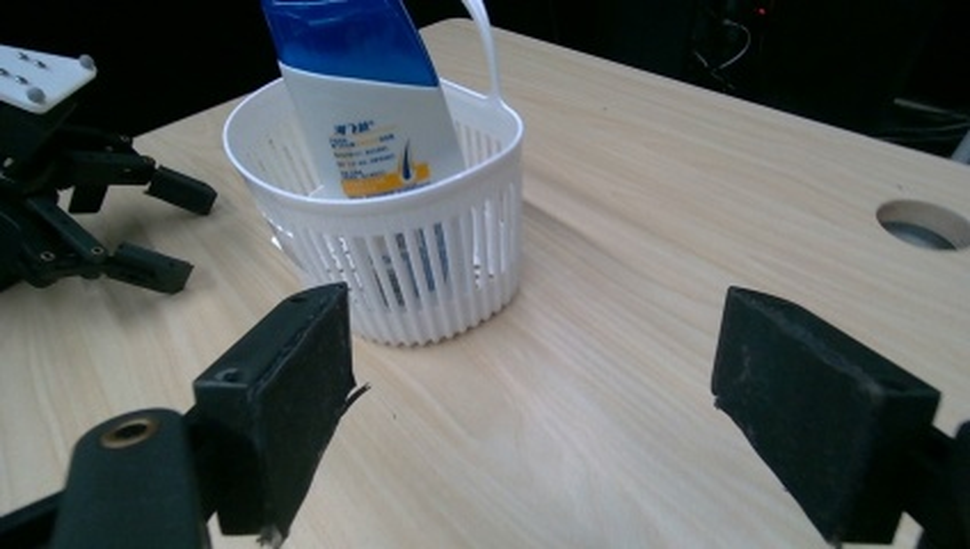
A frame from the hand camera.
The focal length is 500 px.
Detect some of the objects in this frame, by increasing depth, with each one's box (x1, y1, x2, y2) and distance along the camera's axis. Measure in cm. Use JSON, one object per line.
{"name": "blue and white bottle", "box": [261, 0, 464, 199], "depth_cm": 17.8}
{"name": "white plastic basket", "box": [224, 0, 524, 345], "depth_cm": 22.3}

